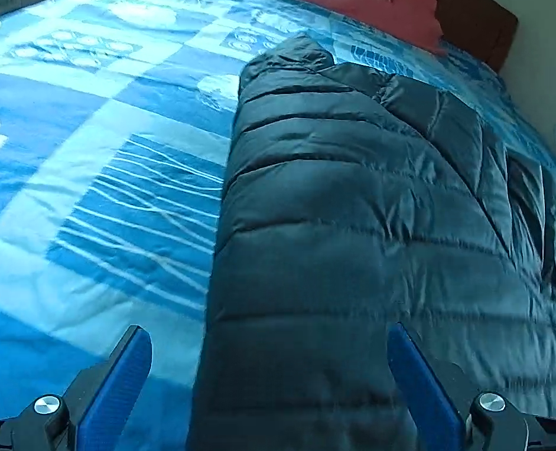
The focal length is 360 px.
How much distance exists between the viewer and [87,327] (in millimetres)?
171

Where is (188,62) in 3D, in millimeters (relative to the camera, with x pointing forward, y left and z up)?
(432, 116, 214)

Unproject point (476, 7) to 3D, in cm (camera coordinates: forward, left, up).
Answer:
(132.9, -96.9, 106.3)

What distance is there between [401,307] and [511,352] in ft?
0.214

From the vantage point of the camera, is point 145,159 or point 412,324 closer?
point 412,324

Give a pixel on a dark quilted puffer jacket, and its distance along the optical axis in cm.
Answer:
[372,254], 15.5 cm

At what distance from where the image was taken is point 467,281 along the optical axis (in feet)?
0.512

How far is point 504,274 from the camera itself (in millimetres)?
169

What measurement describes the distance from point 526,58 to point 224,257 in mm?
1803

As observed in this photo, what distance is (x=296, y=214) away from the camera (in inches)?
6.59

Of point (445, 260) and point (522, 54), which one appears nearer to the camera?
point (445, 260)

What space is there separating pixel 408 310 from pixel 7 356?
197 mm

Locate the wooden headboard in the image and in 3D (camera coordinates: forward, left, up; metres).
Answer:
(472, 6), at (1.329, -0.949, 1.065)

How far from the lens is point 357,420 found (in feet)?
0.370

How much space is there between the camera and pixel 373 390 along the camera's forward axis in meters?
0.119

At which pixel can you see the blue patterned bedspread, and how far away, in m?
(0,206), 0.191 m

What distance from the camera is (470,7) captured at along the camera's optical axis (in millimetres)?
1334

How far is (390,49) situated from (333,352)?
101.7cm

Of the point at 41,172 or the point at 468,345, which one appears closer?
the point at 468,345

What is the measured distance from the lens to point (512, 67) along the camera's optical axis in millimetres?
1370
